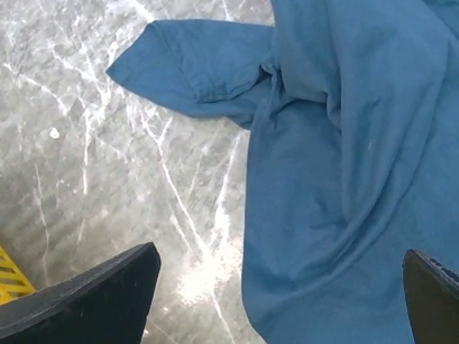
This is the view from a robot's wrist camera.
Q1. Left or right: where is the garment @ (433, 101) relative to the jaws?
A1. right

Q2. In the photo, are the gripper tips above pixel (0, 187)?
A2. no

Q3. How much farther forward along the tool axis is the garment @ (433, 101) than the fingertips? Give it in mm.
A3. 220 mm

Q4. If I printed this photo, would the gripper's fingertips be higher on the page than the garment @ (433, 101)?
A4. no

